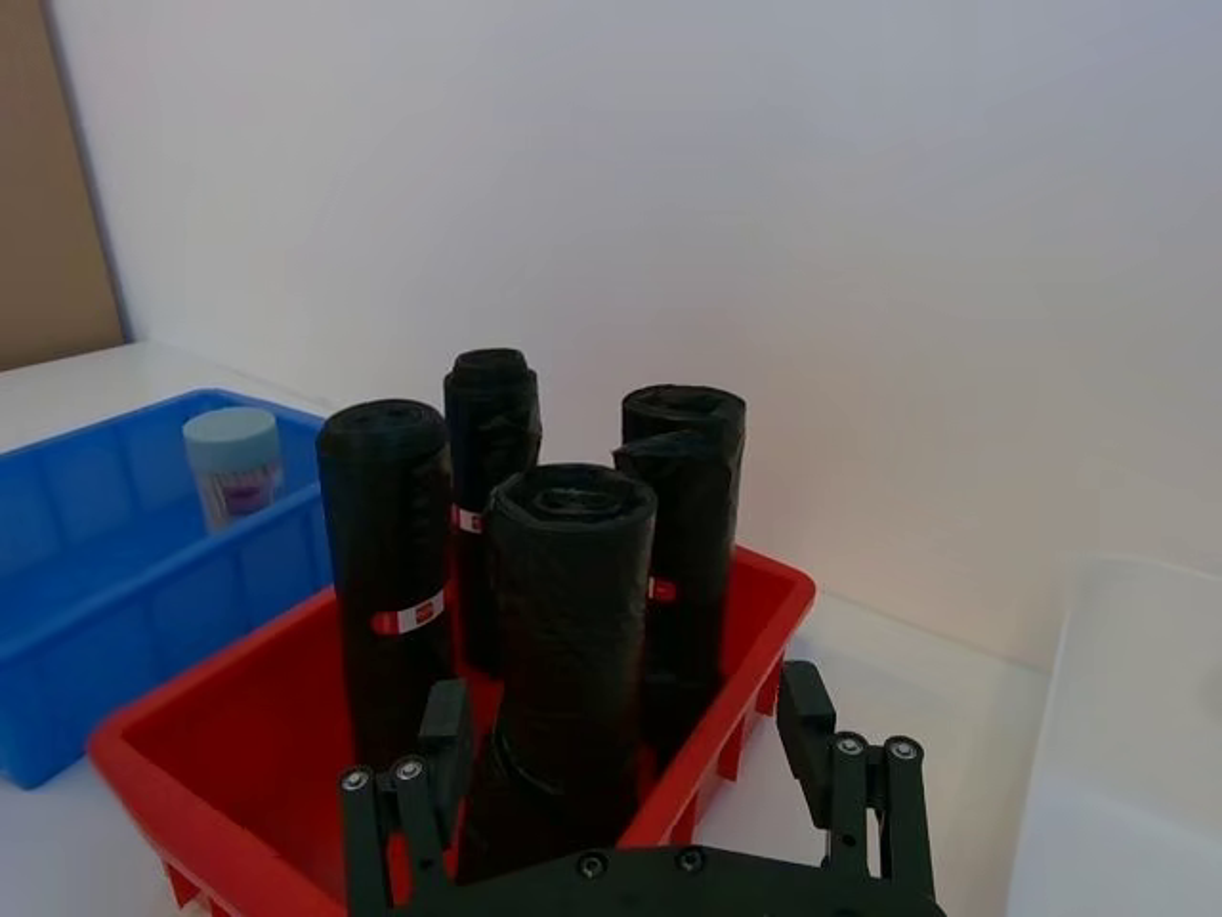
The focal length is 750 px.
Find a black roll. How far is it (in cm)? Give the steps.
Position in the image: (384, 457)
Opposite edges: (336, 589), (445, 578)
Span in pixels = sqrt((445 - 336)**2 + (589 - 578)**2) = 110 px
Actual span ~ 3.9 cm
Depth = focal length * actual span / span in pixels = 750 * 3.9 / 110 = 26.6 cm
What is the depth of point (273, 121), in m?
0.57
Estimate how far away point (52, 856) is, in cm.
28.3
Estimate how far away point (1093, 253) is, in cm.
32.1
